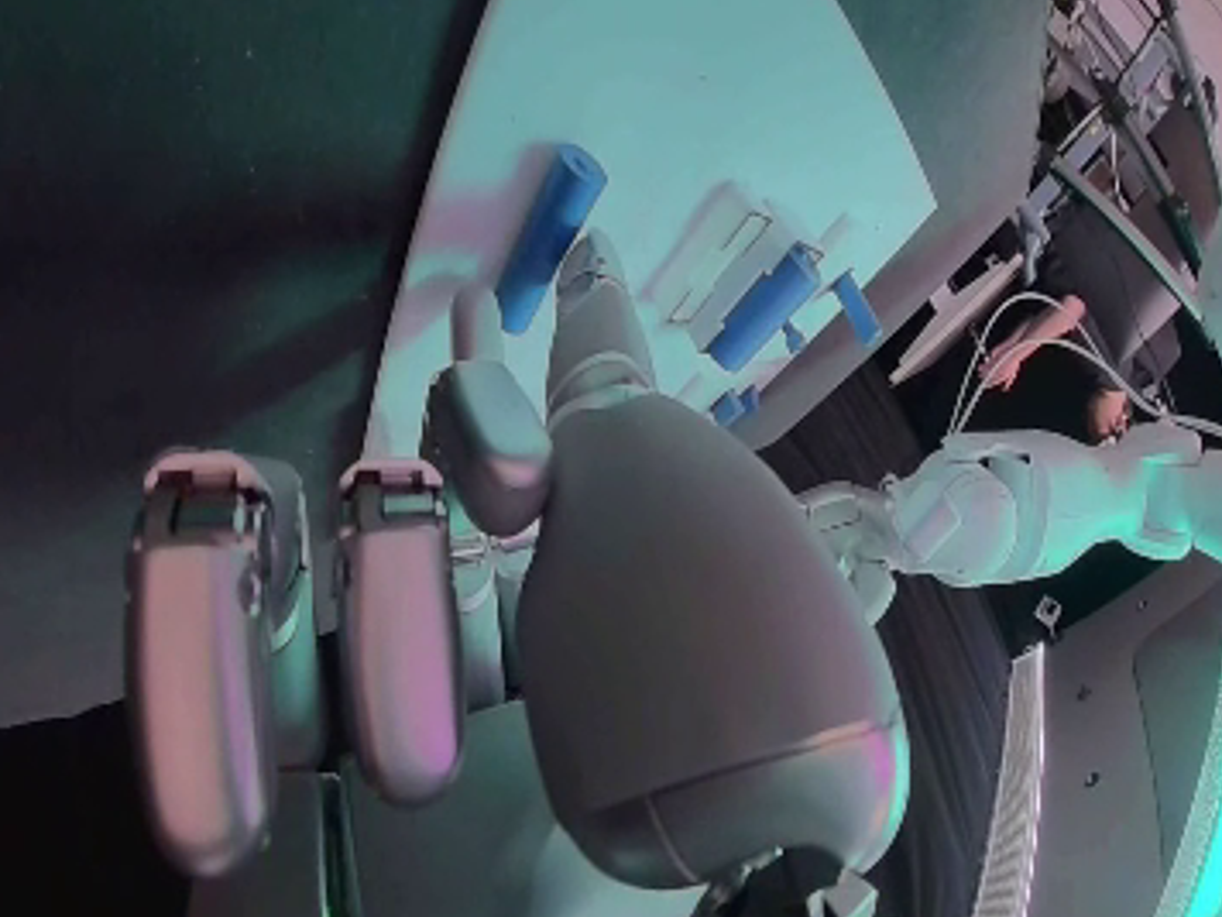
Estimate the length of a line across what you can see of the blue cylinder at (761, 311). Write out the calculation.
Actual size ≈ 6.1 cm
Endpoints: (715, 358), (815, 259)
Size in the image = √((815 - 715)² + (358 - 259)²) = 141 px
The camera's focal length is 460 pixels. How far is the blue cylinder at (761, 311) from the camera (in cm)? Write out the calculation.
Depth = focal length × actual size / size in the image = 460 × 6.1 / 141 = 19.9 cm
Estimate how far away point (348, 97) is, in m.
0.08
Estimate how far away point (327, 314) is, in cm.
12.3
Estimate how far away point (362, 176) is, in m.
0.10
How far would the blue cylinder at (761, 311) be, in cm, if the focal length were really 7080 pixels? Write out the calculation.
Depth = focal length × actual size / size in the image = 7080 × 6.1 / 141 = 306.3 cm
